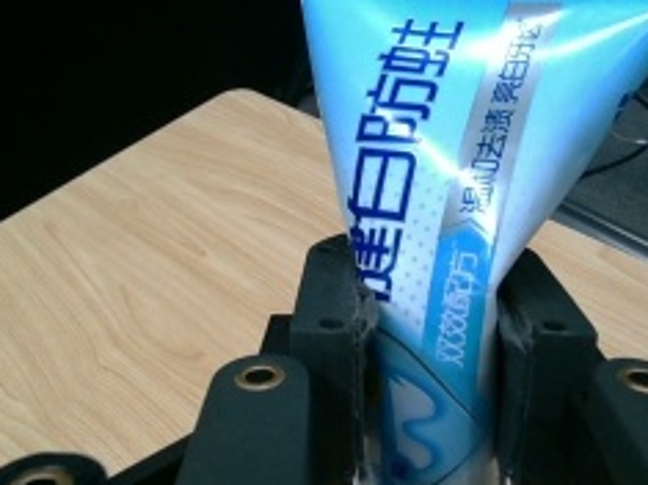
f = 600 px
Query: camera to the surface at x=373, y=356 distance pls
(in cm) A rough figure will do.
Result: 9
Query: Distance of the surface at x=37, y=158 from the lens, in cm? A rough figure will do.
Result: 78
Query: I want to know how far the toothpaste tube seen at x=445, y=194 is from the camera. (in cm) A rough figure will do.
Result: 8
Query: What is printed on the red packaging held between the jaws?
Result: The packaging is blue rather than red, and it has Chinese characters printed on it.
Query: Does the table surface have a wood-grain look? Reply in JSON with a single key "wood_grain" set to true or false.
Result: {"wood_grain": true}
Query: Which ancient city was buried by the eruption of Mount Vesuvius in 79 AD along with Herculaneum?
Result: Pompeii was buried along with Herculaneum.
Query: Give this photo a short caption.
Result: Gripper holding a toothpaste tube
